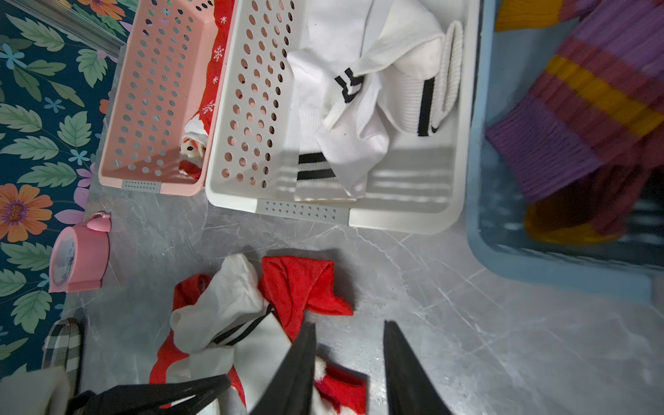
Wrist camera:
### Need to know: does aligning with the blue basket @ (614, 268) require a leftward move of the jaws?
a: Yes
b: No
b: No

### Need to know: does aligning with the white fabric sock @ (231, 298) require a leftward move of the jaws?
a: Yes
b: No
a: Yes

### Along the approach axis only, how far from the fingertips to the white fabric sock @ (231, 298)?
a: 77 mm
b: 121 mm
c: 49 mm
d: 31 mm
b: 121 mm

### What advance is still needed to bring the fingertips level with the blue basket in mm? No need to be exact.
13 mm

### If I want the jaws centered on the blue basket vertically in the wrist view, how far up or down do I go?
a: up: 21 mm
b: down: 21 mm
a: up: 21 mm

